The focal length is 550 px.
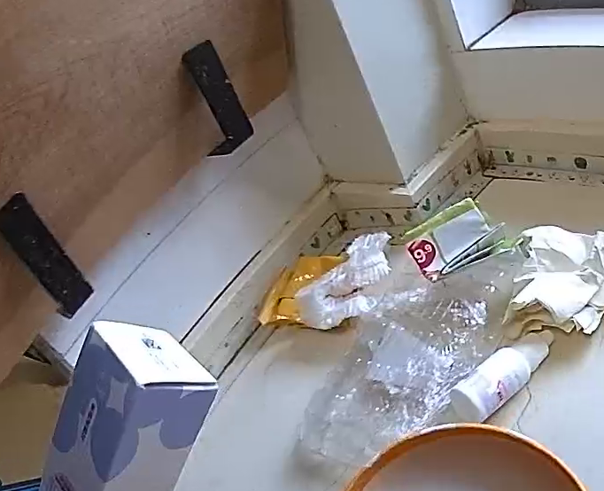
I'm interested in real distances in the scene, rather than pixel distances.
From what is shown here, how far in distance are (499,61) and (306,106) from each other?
0.179m

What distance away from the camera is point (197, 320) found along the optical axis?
46.1cm

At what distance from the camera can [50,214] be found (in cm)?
34.9

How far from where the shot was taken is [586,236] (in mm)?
372

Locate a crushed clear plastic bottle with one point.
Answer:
(398, 361)

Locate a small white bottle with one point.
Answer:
(503,377)

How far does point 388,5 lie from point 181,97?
0.187 metres

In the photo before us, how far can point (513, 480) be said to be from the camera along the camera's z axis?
99 mm

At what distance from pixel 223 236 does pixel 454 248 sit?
19.8 cm

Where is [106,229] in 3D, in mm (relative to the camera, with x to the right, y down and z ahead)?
(-148, -18, 396)

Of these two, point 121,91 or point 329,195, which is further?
point 329,195

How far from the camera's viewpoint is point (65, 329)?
1.293ft

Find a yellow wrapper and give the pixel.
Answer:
[285, 290]

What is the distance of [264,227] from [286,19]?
18.9cm

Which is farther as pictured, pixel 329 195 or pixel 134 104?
pixel 329 195

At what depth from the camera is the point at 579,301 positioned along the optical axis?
326mm

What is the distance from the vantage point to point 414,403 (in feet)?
1.128

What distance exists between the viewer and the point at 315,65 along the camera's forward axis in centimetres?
46.5

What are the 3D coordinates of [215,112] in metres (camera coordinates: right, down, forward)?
(-0.071, -0.104, 0.417)

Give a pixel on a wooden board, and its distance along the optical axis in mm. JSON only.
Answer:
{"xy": [35, 77], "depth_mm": 306}
